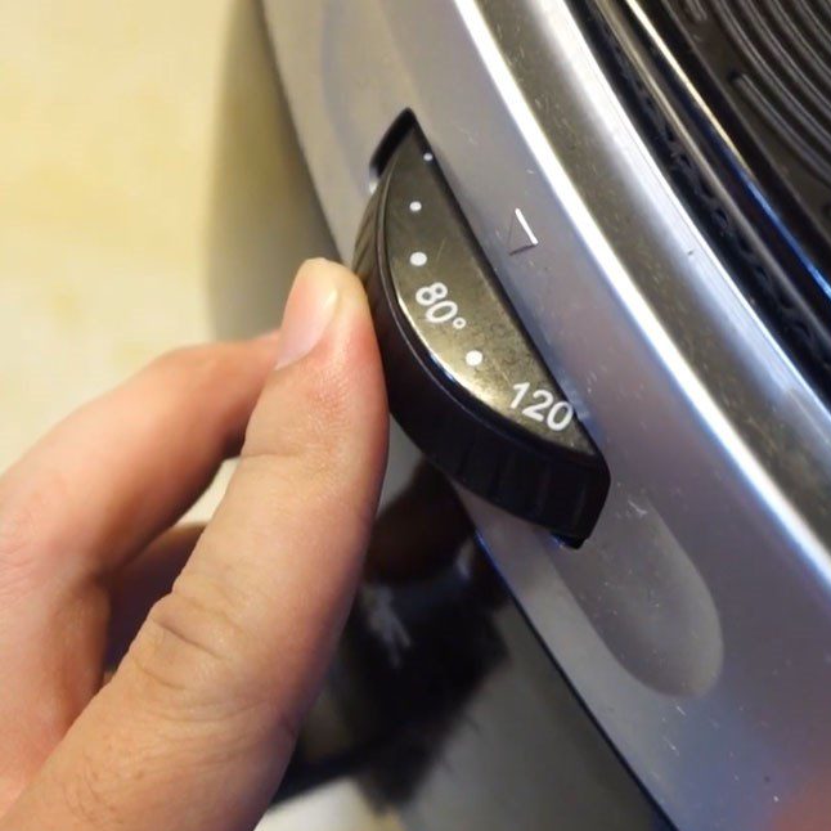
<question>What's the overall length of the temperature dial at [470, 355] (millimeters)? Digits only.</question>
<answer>42</answer>
